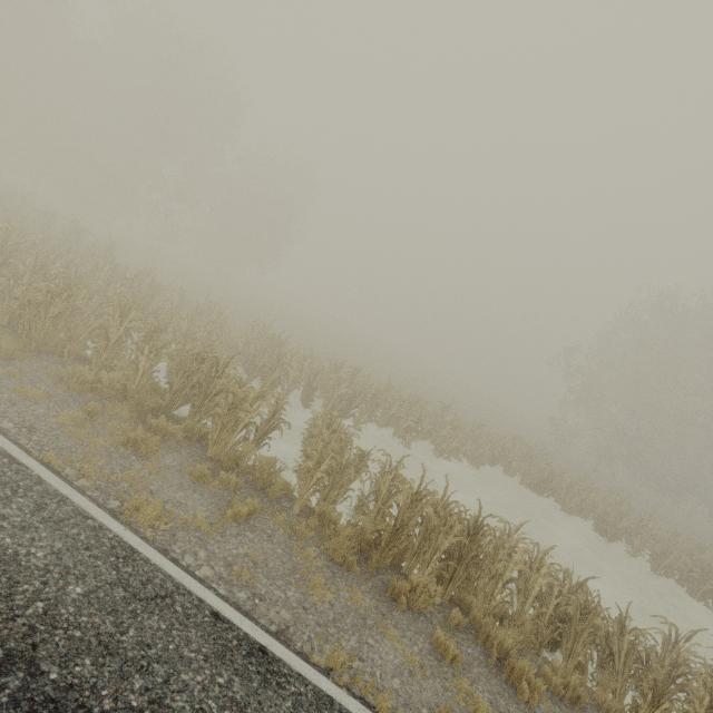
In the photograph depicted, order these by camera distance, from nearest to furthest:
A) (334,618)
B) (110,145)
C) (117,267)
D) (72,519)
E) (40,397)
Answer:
1. (72,519)
2. (334,618)
3. (40,397)
4. (117,267)
5. (110,145)

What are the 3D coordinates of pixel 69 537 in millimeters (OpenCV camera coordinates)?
(-3483, 2198, 4328)

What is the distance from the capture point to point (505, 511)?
15453 millimetres

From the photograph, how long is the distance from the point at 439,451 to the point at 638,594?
9060mm

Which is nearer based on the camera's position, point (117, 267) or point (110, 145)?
point (117, 267)

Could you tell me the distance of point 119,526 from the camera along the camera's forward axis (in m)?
4.84

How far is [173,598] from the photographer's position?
13.9 feet

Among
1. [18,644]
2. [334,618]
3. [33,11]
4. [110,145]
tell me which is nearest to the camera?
[18,644]

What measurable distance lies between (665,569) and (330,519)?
18.0 m

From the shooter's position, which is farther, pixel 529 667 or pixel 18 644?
pixel 529 667

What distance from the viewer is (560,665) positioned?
623 cm

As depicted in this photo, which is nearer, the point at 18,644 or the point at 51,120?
the point at 18,644

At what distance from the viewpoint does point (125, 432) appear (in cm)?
666

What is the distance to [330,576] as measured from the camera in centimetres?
602

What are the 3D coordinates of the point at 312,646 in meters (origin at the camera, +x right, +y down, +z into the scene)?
(-0.58, 3.82, 4.69)

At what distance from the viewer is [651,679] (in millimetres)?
5590

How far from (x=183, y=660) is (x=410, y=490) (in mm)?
4542

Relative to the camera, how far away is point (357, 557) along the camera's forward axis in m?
6.45

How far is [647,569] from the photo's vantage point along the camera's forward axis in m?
16.4

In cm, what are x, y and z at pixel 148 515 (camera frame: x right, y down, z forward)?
(-316, 242, 543)

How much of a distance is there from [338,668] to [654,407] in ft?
109

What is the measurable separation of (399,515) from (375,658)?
2068mm
